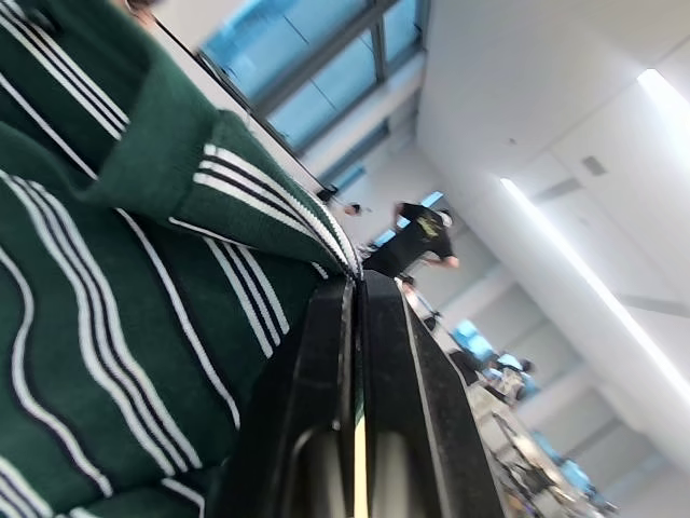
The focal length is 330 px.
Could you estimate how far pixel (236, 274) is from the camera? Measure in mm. About 103 millimeters from the camera.
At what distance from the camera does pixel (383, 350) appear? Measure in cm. It's about 6.3 centimeters away.
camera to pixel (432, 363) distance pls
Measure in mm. 62 millimeters or so.
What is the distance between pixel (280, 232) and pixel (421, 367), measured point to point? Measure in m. 0.054 meters
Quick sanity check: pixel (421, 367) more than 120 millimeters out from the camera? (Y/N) N
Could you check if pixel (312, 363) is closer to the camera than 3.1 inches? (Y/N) Y
